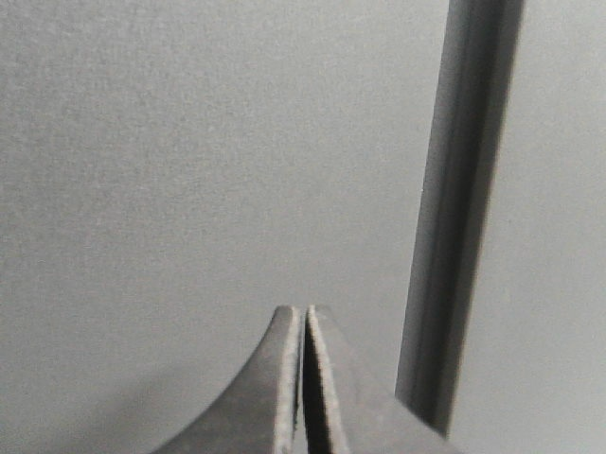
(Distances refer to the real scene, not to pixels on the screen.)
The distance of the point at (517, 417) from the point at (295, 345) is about 305 mm.
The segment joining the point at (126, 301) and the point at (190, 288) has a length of 23 mm.
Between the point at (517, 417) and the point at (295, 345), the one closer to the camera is the point at (295, 345).
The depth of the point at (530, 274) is 287 mm.
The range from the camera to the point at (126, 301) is 162 mm.
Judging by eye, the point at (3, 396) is 147 mm from the camera.
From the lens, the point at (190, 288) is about 175 mm away.
